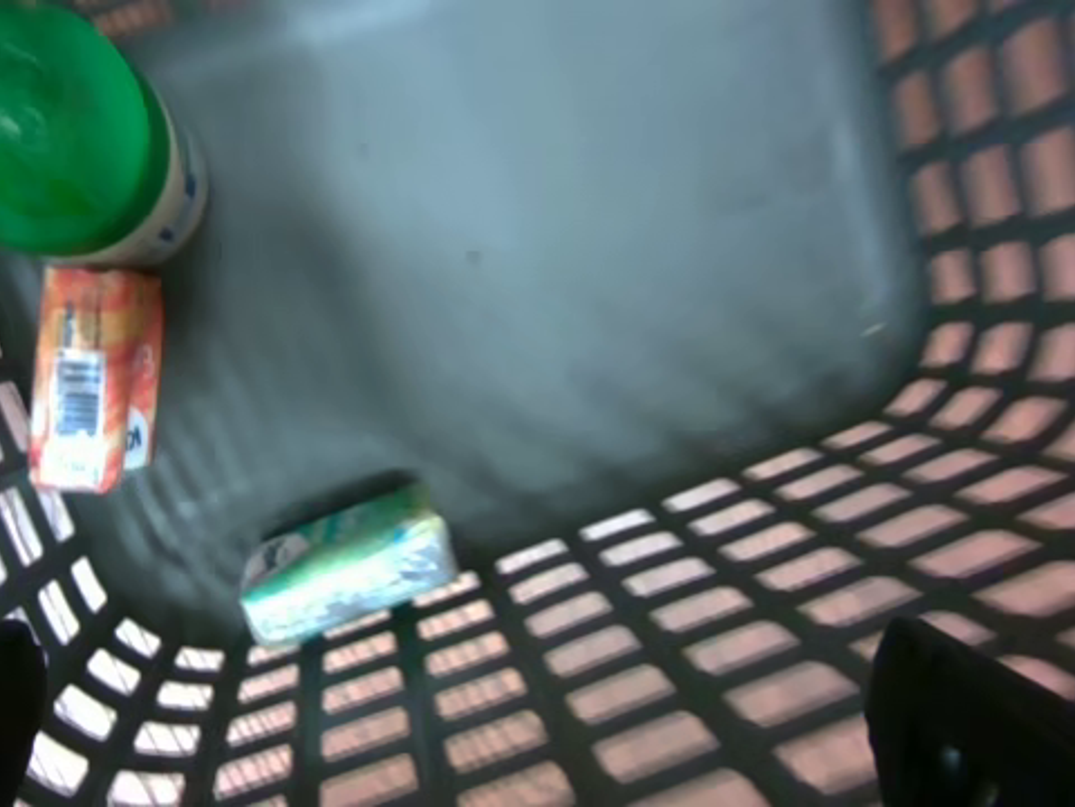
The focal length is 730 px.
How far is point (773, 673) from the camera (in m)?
0.185
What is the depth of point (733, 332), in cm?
30.7
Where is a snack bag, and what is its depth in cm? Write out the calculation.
Location: (99, 337)
Edges: (87, 489), (105, 273)
Span in pixels = sqrt((105 - 87)^2 + (489 - 273)^2) = 217 px
True span: about 7.1 cm
Distance = focal length * true span / span in pixels = 730 * 7.1 / 217 = 23.9 cm
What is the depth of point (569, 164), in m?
0.293
